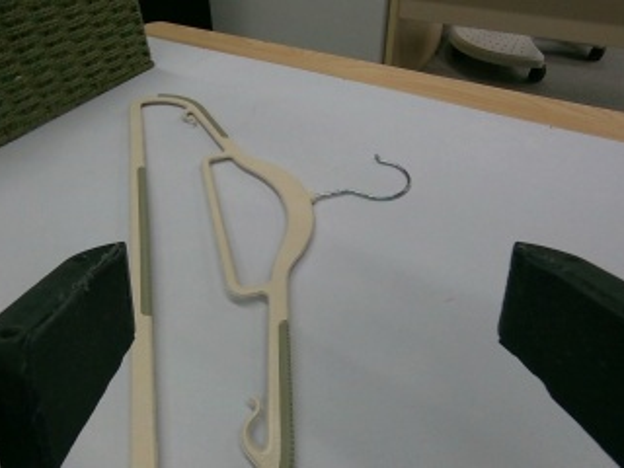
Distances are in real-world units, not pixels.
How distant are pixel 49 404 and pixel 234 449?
0.150 metres

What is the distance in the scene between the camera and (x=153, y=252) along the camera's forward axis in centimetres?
27.9

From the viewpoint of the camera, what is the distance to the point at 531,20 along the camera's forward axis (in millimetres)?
1253

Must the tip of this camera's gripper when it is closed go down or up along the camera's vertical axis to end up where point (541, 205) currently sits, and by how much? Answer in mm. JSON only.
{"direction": "up", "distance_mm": 26}

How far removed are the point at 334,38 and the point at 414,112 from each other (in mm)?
1271

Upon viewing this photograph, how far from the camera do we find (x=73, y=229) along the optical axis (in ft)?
0.968

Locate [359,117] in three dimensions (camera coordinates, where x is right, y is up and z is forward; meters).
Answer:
(0.043, 0.107, 0.397)

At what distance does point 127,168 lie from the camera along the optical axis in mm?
348

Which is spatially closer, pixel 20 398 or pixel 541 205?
pixel 20 398

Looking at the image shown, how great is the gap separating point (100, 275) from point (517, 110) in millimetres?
457

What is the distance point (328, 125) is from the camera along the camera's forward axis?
38.9 cm

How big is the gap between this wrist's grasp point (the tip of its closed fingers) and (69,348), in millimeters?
62

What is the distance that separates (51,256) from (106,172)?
0.096 m

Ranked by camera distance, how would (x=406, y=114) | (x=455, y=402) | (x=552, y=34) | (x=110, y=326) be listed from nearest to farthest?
(x=110, y=326) → (x=455, y=402) → (x=406, y=114) → (x=552, y=34)

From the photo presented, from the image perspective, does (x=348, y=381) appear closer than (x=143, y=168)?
Yes

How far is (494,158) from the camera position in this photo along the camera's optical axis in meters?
0.348

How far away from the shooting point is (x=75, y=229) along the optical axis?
0.295 m

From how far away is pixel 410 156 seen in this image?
1.155 feet

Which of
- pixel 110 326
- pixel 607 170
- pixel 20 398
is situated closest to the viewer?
pixel 20 398

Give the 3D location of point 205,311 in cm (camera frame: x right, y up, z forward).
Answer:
(-6.3, -4.5, 24.5)

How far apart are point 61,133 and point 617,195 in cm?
46.7

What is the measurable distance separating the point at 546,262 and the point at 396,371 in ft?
0.486

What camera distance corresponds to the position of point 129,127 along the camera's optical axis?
15.59 inches

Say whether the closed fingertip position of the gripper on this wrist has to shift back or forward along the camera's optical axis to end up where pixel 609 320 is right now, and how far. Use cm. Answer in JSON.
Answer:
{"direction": "back", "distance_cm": 4.0}

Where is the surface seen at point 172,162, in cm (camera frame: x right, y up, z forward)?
(-11.9, 6.1, 35.3)

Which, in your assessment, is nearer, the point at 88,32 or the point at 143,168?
the point at 143,168

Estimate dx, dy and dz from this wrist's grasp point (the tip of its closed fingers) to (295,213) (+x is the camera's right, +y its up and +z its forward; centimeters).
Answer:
(-1.2, 2.1, 18.9)
